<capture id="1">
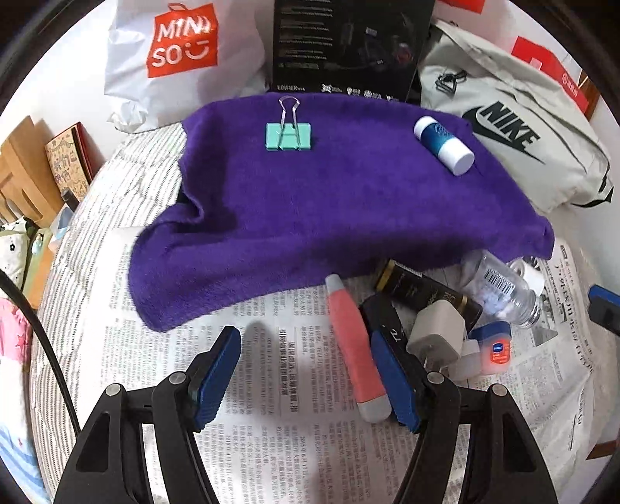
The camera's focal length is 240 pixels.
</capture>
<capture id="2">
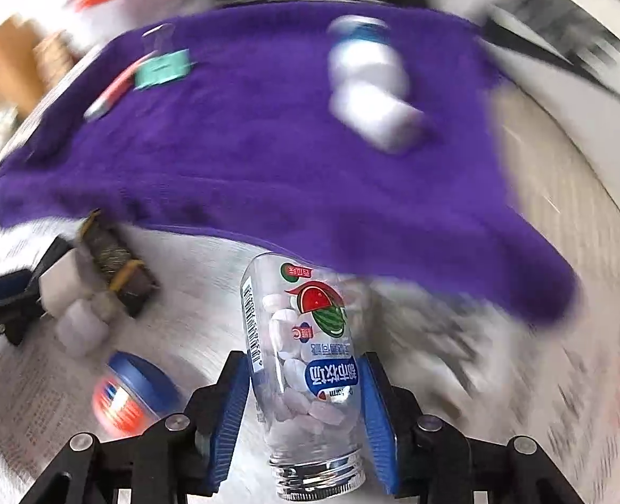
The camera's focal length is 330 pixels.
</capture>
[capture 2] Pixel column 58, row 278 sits 0.131 meters from the camera.
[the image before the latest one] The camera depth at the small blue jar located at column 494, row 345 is 0.111 meters.
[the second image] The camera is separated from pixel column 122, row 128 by 0.211 meters.
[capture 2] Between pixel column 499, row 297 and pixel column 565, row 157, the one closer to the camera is pixel column 499, row 297.
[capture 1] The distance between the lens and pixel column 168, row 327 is 0.123 meters.
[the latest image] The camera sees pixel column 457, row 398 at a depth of 0.113 meters.
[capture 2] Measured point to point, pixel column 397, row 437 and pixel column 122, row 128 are 0.260 meters apart.
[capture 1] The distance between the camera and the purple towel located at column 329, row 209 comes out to 0.170 meters.
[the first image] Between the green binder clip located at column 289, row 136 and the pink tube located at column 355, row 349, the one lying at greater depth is the green binder clip.
